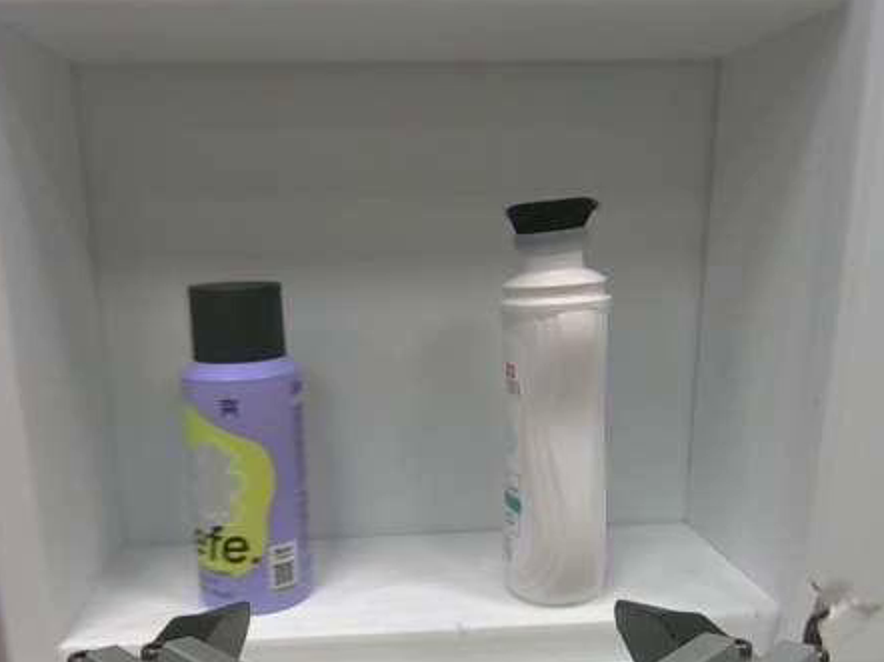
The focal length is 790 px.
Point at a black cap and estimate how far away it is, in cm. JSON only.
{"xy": [237, 317], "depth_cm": 27.0}
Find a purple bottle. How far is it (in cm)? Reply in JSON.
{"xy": [241, 387], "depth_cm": 26.9}
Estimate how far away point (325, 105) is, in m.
0.310
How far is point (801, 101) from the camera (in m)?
0.257
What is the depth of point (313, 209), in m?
0.323
